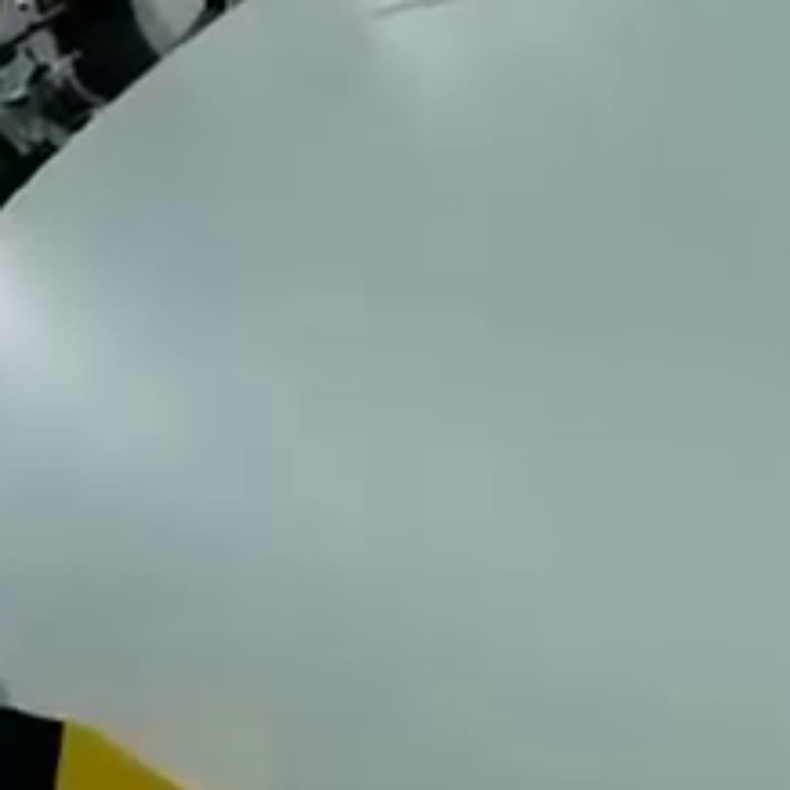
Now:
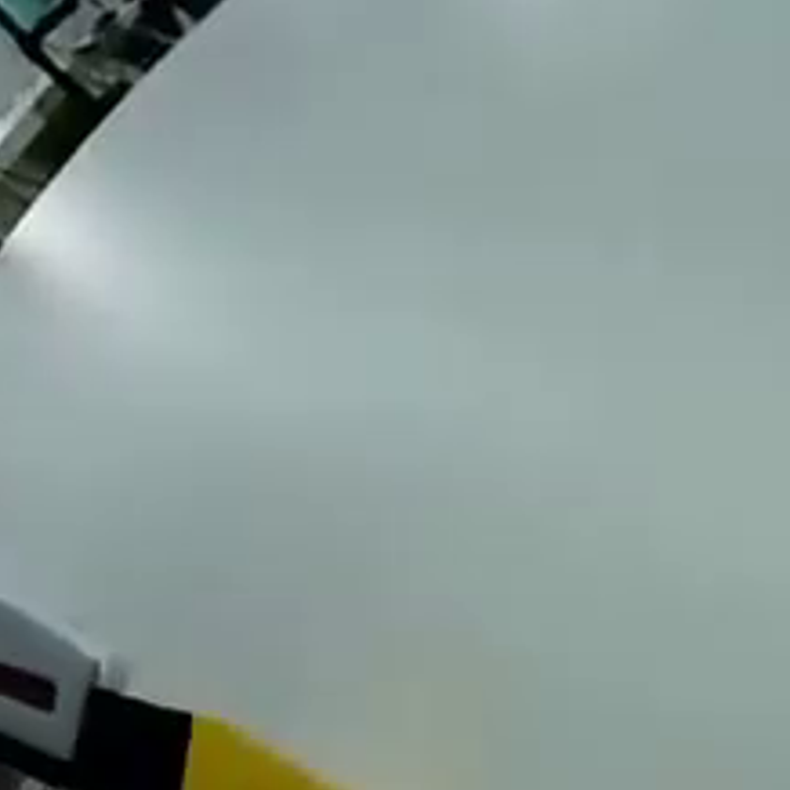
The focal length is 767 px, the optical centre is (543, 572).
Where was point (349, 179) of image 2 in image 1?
[254, 255]
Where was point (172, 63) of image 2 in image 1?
[96, 129]
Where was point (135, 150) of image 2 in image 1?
[57, 212]
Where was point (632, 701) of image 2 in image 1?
[488, 738]
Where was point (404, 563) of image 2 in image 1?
[284, 615]
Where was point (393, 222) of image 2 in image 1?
[291, 299]
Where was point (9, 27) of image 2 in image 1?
out of view
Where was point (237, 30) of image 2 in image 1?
[160, 102]
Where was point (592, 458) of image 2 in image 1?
[458, 520]
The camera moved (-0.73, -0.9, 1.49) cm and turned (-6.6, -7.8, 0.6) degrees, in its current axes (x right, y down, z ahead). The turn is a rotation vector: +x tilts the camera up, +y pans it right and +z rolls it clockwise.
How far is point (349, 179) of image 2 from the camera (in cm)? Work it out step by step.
In image 1: (254, 255)
Lens distortion: too large to triangulate
Depth: about 29.9 cm
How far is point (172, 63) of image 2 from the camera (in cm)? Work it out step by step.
In image 1: (96, 129)
Lens distortion: too large to triangulate
Depth: about 63.5 cm
